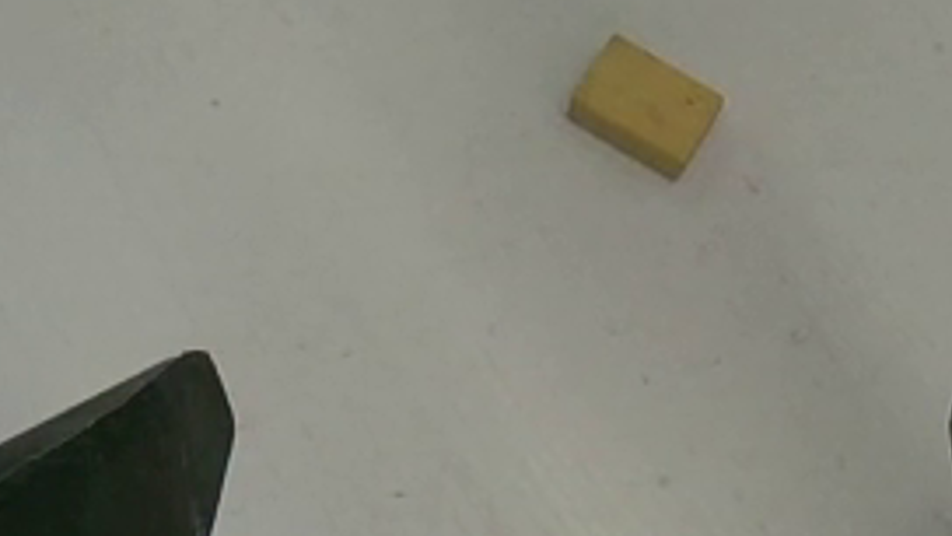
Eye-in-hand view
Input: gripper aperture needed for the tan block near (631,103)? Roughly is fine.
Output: about 3 centimetres
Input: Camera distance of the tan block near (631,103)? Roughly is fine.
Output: about 33 centimetres
